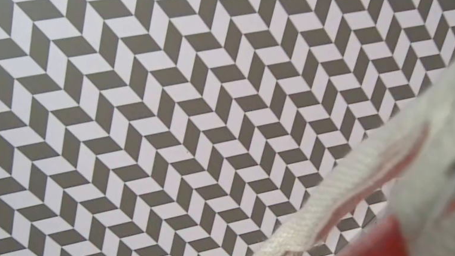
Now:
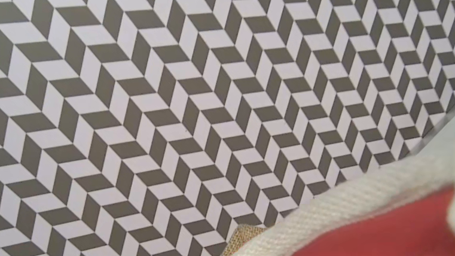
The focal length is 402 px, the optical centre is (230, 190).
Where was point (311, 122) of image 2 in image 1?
[320, 136]
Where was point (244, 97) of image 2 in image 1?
[247, 115]
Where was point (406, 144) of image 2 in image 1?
hidden
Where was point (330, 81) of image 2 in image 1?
[341, 92]
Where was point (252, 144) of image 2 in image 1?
[256, 161]
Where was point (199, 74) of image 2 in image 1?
[199, 95]
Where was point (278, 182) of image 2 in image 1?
[286, 197]
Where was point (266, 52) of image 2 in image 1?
[269, 68]
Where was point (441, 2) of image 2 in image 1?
out of view
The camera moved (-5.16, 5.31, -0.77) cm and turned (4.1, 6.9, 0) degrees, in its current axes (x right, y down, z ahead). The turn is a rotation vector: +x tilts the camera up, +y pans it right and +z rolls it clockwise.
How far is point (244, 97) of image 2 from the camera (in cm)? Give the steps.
Match in image 1: (247, 115)
Lens distortion: small, but non-square pixels can throw off triangulation
Depth ≈ 46.1 cm
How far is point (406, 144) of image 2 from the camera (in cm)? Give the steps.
Match in image 1: hidden, so can't triangulate
Depth ≈ 56.1 cm
